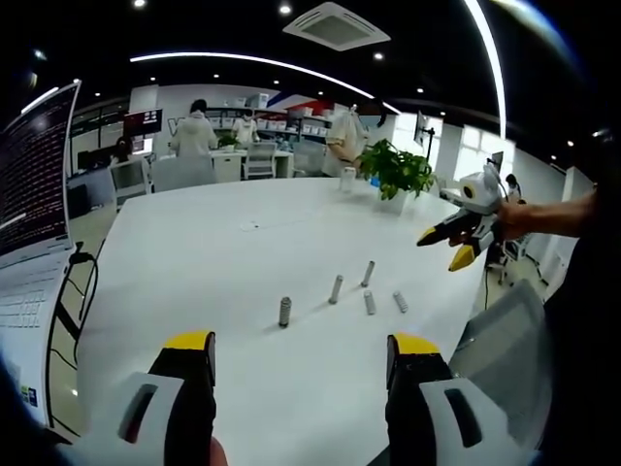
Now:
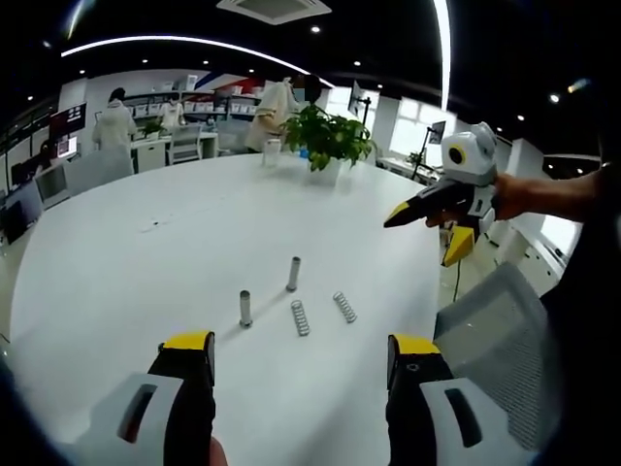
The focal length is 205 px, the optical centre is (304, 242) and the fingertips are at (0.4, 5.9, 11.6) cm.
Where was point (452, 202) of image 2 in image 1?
[469, 227]
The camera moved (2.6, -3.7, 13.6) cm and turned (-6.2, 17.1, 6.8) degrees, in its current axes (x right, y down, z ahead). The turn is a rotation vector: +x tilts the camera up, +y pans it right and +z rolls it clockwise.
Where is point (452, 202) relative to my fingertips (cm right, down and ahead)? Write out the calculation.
Match in image 1: (469, 227)
Lens distortion: too large to triangulate
Depth by eye ≈ 22.7 cm
Right of the camera ≈ 20.6 cm
Down from the camera ≈ -5.6 cm
Offset = (right, down, depth) - fingertips = (20.6, -5.6, 22.7) - (0.4, 5.9, 11.6) = (20.2, -11.5, 11.1) cm
Between the fingers? no
